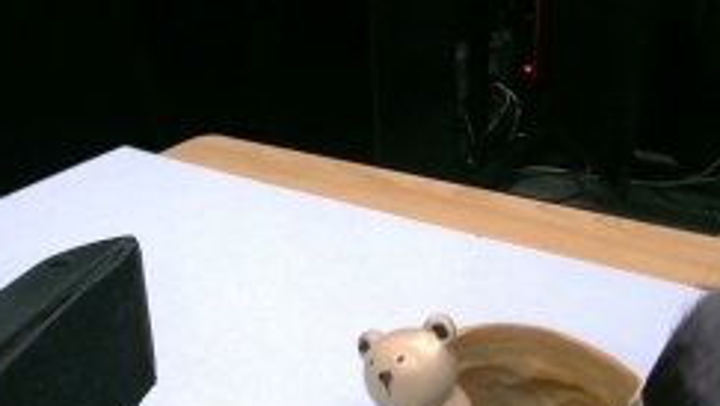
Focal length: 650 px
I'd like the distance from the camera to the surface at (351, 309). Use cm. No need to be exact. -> Around 37 centimetres.
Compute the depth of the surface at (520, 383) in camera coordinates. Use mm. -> Around 224 millimetres.
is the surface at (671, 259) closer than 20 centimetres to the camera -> No.
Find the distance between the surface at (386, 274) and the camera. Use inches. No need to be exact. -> Around 16 inches.
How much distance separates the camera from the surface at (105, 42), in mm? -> Around 1327 millimetres.
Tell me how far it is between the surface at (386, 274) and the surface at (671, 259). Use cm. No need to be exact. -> Around 19 centimetres.
